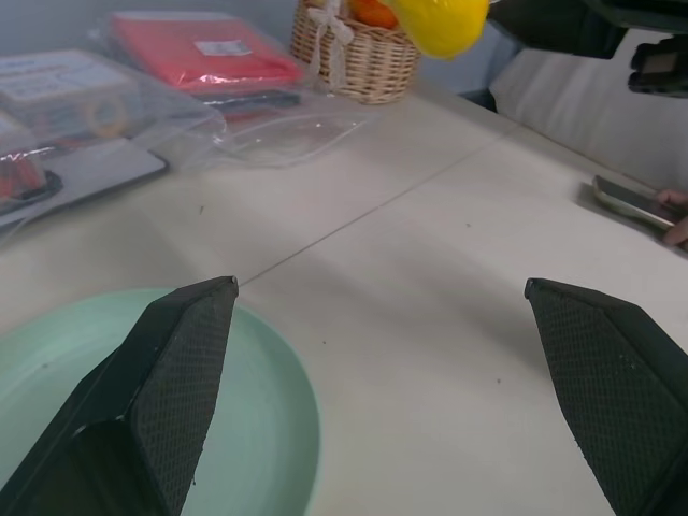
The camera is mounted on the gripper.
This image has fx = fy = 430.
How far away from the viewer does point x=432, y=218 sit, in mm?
About 429mm

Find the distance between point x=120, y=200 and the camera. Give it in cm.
About 35.6cm

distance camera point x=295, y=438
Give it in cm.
About 22.8cm

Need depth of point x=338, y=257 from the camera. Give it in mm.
About 357mm

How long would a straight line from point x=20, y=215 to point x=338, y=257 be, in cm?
About 23.6cm

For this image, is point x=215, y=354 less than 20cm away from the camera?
Yes

